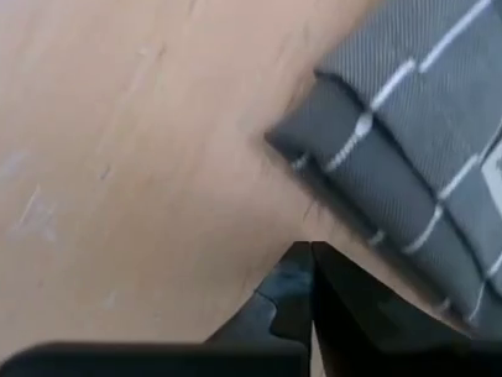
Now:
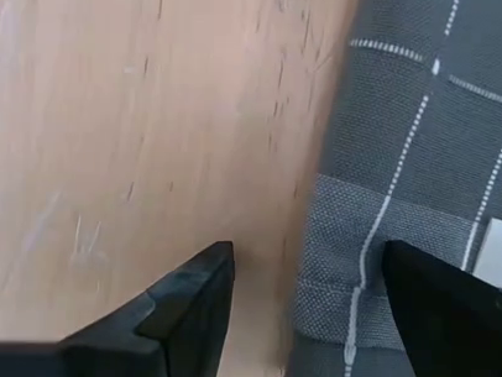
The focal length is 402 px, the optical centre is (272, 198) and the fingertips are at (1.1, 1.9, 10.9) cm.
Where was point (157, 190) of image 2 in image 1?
[138, 174]
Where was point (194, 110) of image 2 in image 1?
[198, 106]
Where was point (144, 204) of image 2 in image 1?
[119, 181]
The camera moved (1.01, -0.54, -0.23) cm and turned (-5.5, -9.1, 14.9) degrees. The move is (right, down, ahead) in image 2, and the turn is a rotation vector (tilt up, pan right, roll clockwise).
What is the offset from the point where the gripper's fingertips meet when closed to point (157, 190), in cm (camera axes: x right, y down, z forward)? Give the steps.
In image 1: (138, 174)
Lens distortion: small
Without the rotation = (138, 174) rotated by (5.5, 9.1, -14.9) degrees = (198, 163)
Disparity in x = 198 - 157 = 41 px
Pixels from centre = 198 - 272 = -74 px
Depth = (focal length * move right - pixels from centre * move ahead) / disparity = (402 * 1.01 - (-74) * (-0.23)) / 41 = (406.02 - 17.02) / 41 = 389 / 41 = 9.5 cm
Right of the camera = (x - centre x) * depth / focal length = (157 - 272) * 9.5 / 402 = -2.7 cm
Down from the camera = (y - centre y) * depth / focal length = (190 - 198) * 9.5 / 402 = -0.2 cm
Offset = (right, down, depth) - fingertips = (-2.7, -0.2, 9.5) - (1.1, 1.9, 10.9) = (-3.8, -2.1, -1.4) cm
Between the fingers? no
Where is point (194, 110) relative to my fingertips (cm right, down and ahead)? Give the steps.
In image 1: (198, 106)
Lens distortion: small
Without the rotation = (198, 106) rotated by (5.5, 9.1, -14.9) degrees = (235, 81)
Disparity in x = 235 - 194 = 41 px
Pixels from centre = 235 - 272 = -37 px
Depth = (focal length * move right - pixels from centre * move ahead) / disparity = (402 * 1.01 - (-37) * (-0.23)) / 41 = (406.02 - 8.51) / 41 = 397.51 / 41 = 9.7 cm
Right of the camera = (x - centre x) * depth / focal length = (194 - 272) * 9.7 / 402 = -1.9 cm
Down from the camera = (y - centre y) * depth / focal length = (110 - 198) * 9.7 / 402 = -2.1 cm
Offset = (right, down, depth) - fingertips = (-1.9, -2.1, 9.7) - (1.1, 1.9, 10.9) = (-3.0, -4.0, -1.2) cm
Between the fingers? no
